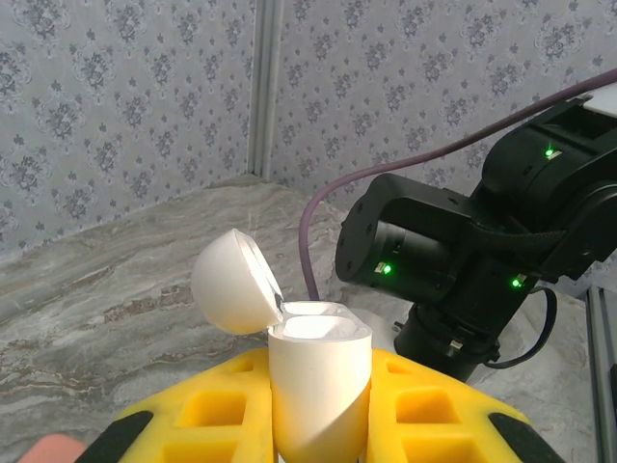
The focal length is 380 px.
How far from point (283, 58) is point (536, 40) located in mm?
478

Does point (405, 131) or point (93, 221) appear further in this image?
point (405, 131)

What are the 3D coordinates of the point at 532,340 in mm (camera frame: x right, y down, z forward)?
(293, 145, 501)

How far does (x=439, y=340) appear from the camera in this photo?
253 mm

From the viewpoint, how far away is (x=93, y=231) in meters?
0.588

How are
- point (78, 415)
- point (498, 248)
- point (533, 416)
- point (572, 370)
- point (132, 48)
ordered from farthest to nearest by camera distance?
point (132, 48) > point (572, 370) > point (533, 416) > point (78, 415) > point (498, 248)

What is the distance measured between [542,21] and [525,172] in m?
0.508

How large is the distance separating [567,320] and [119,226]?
0.708 metres

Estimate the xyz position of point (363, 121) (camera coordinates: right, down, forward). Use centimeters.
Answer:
(10.3, -22.6, 77.0)

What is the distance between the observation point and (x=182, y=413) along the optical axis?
0.205ft

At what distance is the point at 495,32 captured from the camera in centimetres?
60.3

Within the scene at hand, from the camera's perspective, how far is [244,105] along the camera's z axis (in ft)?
2.771

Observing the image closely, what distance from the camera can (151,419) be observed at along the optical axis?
0.061m

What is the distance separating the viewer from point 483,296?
0.235 m

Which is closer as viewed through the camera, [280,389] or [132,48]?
[280,389]

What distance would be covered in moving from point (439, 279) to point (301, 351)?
172mm

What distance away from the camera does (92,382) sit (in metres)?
0.362

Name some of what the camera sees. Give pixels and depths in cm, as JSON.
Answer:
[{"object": "white charging case", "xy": [320, 387], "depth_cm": 6.8}]
